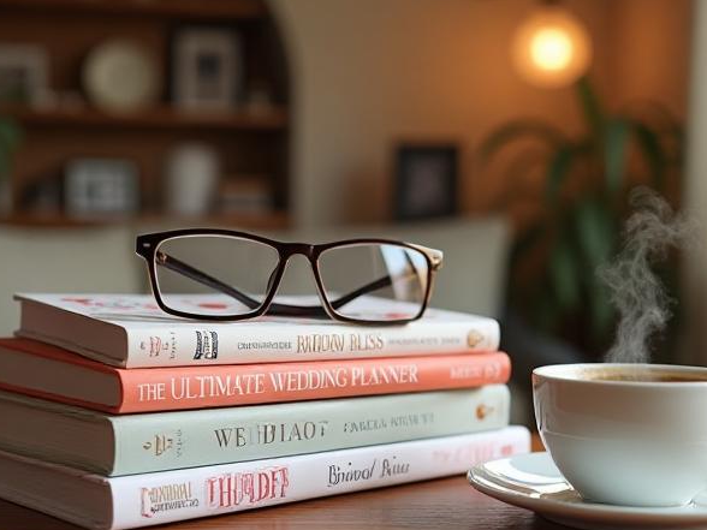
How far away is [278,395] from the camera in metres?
0.82

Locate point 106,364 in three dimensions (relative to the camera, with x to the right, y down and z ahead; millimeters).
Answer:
(-163, 66, 754)

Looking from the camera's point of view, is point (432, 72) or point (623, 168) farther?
point (432, 72)

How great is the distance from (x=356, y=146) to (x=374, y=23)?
0.43m

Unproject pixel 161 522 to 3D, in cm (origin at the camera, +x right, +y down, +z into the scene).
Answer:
(-13, 17, 75)

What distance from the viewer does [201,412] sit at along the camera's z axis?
2.55ft

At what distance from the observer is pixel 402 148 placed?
387 centimetres

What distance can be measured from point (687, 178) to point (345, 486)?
2392mm

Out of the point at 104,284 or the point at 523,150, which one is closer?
the point at 104,284

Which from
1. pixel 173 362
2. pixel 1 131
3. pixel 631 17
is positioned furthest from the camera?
pixel 631 17

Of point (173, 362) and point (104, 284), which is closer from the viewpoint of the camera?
point (173, 362)

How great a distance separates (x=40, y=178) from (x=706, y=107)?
233 cm

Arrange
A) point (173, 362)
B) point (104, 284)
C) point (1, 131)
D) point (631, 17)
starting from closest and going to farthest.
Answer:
1. point (173, 362)
2. point (104, 284)
3. point (1, 131)
4. point (631, 17)

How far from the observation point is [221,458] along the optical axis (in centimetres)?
79

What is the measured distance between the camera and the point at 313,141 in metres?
3.92

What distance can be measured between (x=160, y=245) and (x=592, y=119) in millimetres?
2579

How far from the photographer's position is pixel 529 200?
153 inches

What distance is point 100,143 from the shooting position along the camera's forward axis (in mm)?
4144

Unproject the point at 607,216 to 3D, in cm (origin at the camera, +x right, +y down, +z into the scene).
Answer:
(70, -13, 314)

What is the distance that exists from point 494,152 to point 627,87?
519 millimetres

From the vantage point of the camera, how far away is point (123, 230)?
2734 mm

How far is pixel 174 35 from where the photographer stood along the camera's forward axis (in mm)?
4123

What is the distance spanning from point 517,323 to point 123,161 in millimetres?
1838
